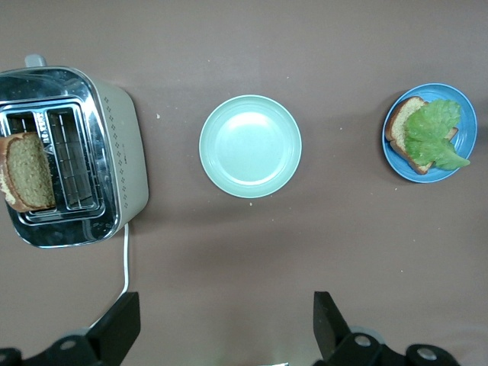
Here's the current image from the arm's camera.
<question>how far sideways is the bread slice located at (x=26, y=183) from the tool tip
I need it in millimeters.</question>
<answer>278 left</answer>
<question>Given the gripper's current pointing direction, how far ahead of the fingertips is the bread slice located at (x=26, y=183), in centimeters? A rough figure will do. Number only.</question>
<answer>22</answer>
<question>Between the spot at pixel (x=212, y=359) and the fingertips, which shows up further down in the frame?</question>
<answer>the spot at pixel (x=212, y=359)</answer>
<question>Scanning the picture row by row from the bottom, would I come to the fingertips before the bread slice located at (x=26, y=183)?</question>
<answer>yes</answer>
